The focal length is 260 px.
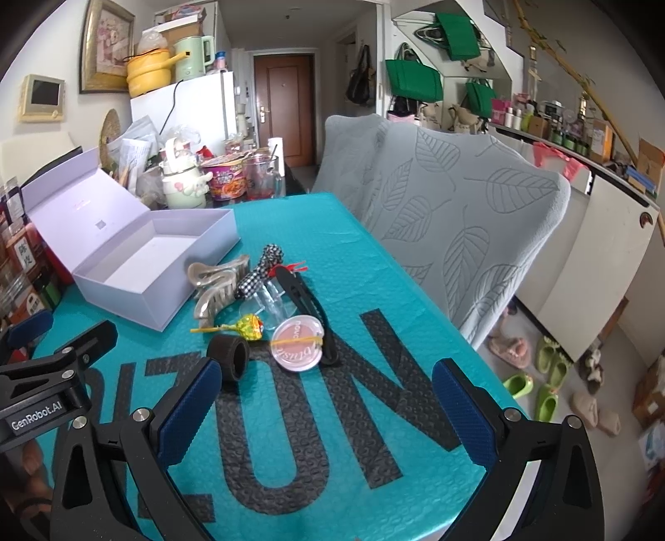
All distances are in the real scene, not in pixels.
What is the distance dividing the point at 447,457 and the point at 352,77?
2.612 meters

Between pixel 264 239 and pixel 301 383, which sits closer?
pixel 301 383

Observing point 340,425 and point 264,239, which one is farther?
point 264,239

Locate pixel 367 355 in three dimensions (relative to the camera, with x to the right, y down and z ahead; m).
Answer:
(0.038, 0.068, 0.236)

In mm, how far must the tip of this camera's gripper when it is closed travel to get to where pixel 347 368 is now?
105

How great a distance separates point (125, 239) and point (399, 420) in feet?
1.693

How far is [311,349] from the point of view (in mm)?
225

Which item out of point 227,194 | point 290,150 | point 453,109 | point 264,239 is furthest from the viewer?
point 290,150

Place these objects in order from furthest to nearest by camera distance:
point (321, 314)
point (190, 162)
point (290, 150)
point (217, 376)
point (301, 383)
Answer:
1. point (290, 150)
2. point (190, 162)
3. point (321, 314)
4. point (301, 383)
5. point (217, 376)

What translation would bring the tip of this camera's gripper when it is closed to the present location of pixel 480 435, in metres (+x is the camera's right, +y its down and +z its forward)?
(0.048, 0.013, -0.068)

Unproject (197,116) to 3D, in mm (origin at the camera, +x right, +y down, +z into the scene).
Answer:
(-577, -743, 851)

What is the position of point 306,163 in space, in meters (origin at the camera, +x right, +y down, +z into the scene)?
(-0.347, -1.991, 3.917)

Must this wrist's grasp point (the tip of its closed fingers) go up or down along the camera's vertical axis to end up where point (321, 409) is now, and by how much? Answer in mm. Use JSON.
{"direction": "down", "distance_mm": 66}

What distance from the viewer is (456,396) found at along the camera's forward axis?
0.266 ft

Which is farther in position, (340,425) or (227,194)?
(227,194)

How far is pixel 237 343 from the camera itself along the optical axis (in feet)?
0.702

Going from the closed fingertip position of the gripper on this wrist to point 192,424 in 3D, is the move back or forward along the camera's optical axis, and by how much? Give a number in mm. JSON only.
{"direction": "back", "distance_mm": 55}

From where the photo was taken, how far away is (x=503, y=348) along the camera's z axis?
104.3cm

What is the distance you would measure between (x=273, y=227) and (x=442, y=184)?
0.334 meters

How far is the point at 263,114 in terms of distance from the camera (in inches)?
126.06

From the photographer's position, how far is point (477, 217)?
0.369 meters

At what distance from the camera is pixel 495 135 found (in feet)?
3.683

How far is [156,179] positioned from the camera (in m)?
0.465

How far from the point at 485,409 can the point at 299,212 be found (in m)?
0.461

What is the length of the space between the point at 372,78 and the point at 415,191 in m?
1.913

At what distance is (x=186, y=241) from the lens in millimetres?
420

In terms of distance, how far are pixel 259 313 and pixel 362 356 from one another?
0.391ft
